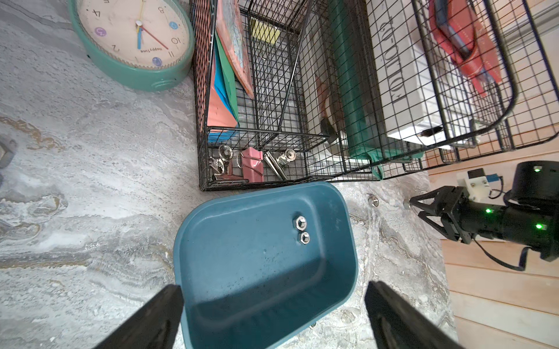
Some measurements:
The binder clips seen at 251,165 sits 28 cm from the camera.
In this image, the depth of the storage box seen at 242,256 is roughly 27 cm.
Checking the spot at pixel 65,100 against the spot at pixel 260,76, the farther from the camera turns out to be the spot at pixel 260,76.
